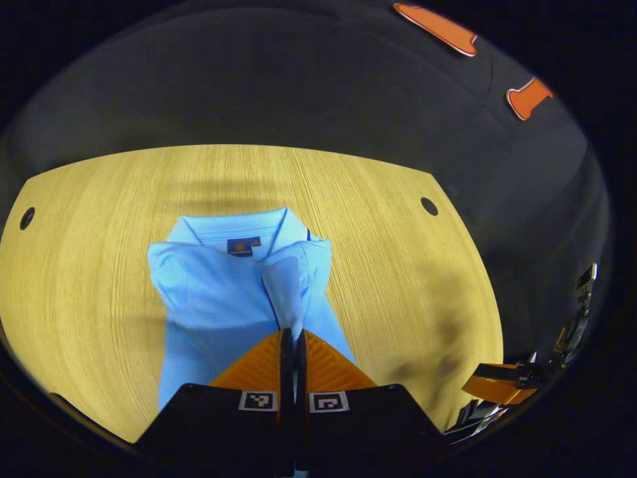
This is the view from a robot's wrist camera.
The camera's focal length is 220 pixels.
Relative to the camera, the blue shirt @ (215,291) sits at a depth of 18.8 centimeters.
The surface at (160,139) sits 26.7 centimeters from the camera.
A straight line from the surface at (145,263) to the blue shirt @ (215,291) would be 10.8 centimeters long.
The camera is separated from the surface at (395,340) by 23.4 centimeters.
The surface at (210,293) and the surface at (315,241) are 14.3 centimeters apart.
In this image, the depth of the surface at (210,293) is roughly 18.6 centimeters.
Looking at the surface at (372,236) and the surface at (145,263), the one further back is the surface at (372,236).
